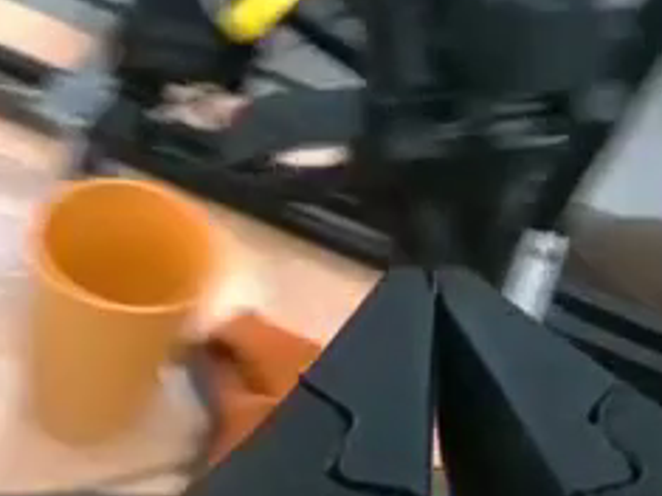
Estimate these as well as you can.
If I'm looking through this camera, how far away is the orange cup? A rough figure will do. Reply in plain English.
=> Close to 412mm.
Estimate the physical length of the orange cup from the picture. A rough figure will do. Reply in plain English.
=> It comes to about 112mm.
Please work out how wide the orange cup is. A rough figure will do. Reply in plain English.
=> Around 64mm, I'd say.
